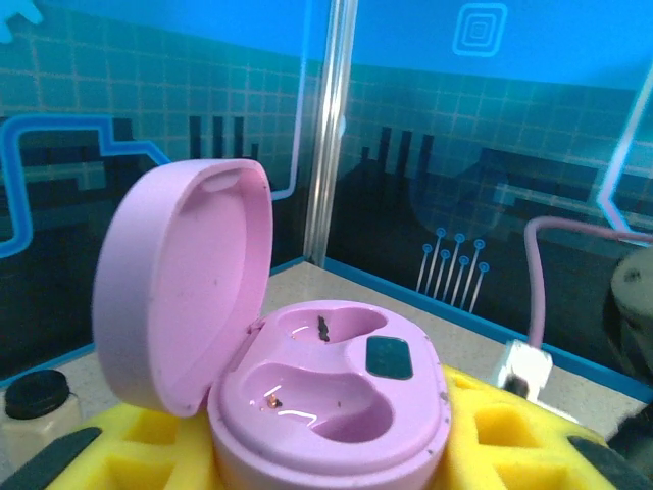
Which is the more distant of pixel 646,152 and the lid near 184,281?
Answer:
Pixel 646,152
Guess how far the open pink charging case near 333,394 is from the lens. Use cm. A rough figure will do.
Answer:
Approx. 7 cm
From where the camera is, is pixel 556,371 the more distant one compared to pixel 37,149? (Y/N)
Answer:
Y
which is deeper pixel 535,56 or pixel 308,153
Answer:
Pixel 308,153
